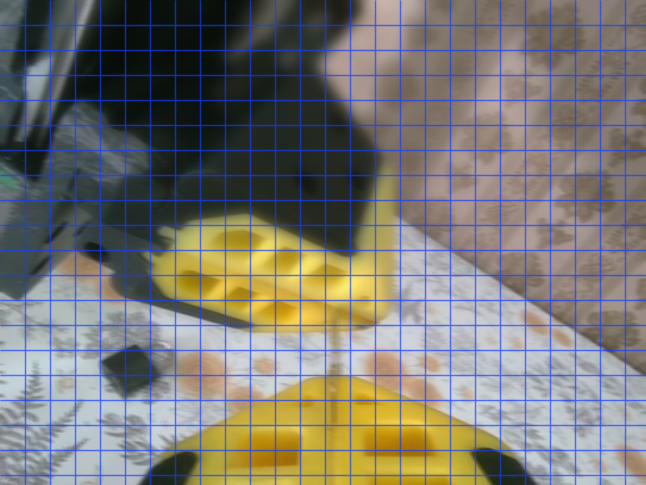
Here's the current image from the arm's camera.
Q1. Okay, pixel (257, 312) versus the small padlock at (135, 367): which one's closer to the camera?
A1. Pixel (257, 312)

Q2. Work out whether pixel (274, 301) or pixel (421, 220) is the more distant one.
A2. Pixel (421, 220)

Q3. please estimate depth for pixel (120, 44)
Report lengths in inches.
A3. 3.1 inches

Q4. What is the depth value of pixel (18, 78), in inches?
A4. 2.8 inches

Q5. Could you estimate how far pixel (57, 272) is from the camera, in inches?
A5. 14.5 inches

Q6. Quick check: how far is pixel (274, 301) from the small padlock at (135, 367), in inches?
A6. 9.9 inches

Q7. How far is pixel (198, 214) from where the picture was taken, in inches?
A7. 3.2 inches

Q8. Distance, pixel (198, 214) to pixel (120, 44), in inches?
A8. 1.3 inches

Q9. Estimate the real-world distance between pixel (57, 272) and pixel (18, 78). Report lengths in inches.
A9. 13.7 inches

